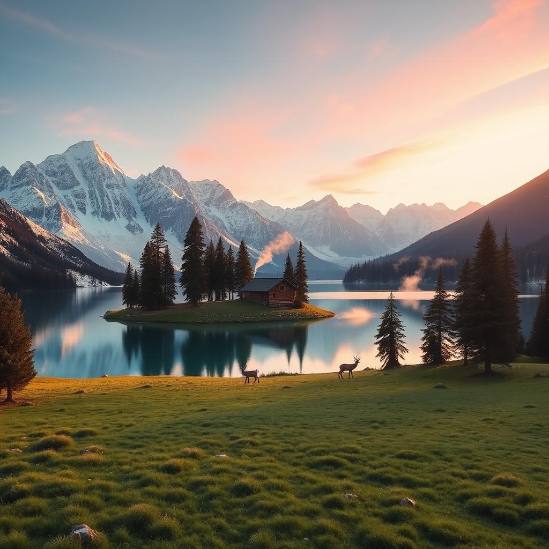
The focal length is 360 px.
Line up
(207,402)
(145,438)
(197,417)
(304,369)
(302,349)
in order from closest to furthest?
(145,438) → (197,417) → (207,402) → (304,369) → (302,349)

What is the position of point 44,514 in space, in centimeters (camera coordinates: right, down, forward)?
(-533, 558, 842)

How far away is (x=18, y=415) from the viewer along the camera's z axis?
20234 mm

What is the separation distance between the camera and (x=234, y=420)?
61.6 feet

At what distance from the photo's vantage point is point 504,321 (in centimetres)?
3588

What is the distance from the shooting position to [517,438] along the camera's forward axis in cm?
1630

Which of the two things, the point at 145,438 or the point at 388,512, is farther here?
the point at 145,438

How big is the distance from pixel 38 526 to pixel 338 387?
27829 mm

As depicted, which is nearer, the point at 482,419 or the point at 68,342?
the point at 482,419

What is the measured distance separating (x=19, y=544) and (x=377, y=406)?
68.8 feet

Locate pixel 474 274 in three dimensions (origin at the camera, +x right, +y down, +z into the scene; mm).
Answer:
(20935, 28, 38031)

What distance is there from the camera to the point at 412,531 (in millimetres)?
8148

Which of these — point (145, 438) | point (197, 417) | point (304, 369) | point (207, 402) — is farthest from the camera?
point (304, 369)

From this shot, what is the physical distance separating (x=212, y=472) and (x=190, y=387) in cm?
2197

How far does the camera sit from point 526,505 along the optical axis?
371 inches

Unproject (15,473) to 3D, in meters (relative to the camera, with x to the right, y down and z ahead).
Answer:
(-7.71, 5.91, 10.79)

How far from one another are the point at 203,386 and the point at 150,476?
2306 cm

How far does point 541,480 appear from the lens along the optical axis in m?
11.5

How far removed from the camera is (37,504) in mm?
8688

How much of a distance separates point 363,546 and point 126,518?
531 cm

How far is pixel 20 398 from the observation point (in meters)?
25.8

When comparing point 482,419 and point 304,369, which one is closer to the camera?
point 482,419

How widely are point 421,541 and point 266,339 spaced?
6696cm
